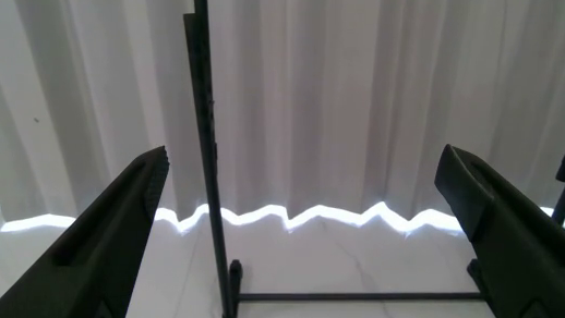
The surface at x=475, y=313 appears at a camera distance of 0.93 meters.
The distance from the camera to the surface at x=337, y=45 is 0.97 meters.
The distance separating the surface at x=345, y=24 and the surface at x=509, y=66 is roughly 0.47 meters.
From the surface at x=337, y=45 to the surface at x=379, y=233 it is 0.62 meters.
